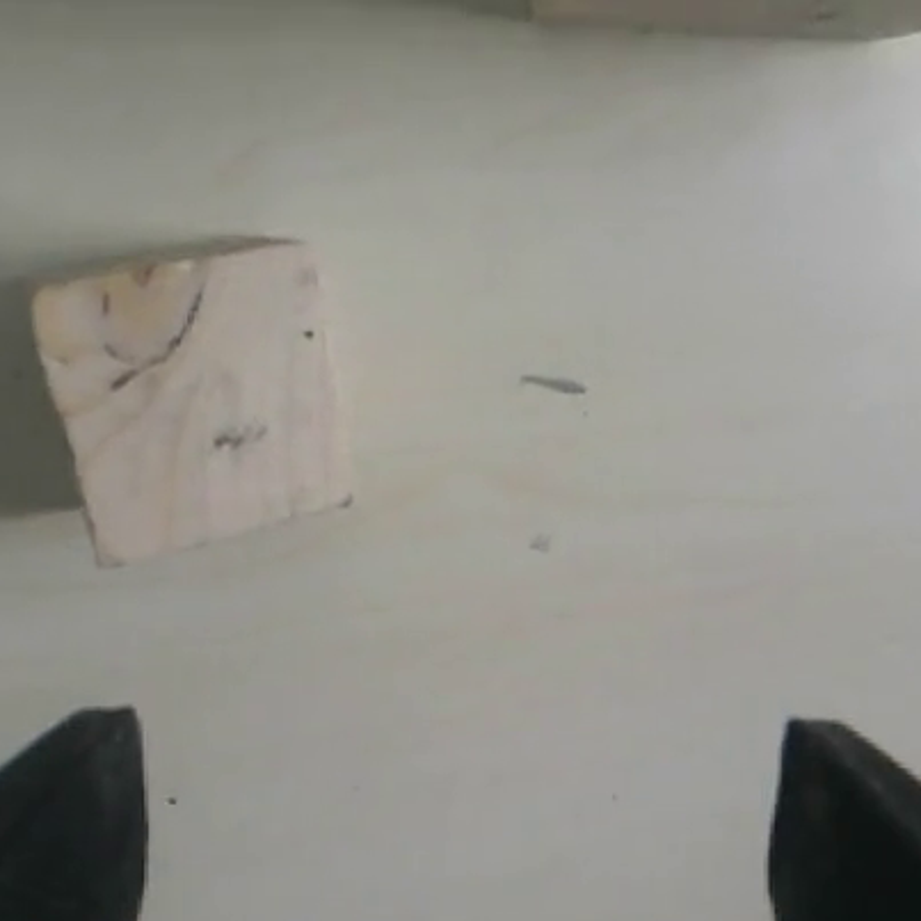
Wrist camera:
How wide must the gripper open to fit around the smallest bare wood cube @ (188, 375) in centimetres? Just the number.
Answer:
3.7
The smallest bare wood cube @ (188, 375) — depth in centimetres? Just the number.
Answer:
15.8
